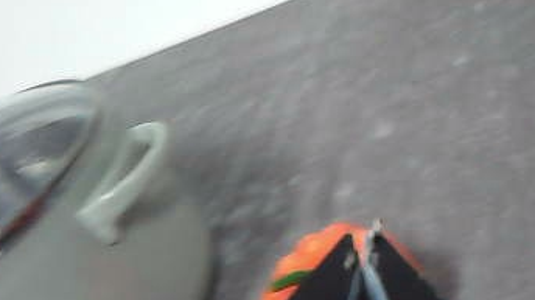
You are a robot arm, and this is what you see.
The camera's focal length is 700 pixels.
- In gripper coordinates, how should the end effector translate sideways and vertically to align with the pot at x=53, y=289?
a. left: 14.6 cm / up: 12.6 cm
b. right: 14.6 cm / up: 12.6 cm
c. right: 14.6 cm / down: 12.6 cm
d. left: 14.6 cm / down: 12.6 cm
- d
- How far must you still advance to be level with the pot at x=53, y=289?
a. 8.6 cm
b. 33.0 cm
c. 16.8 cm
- c
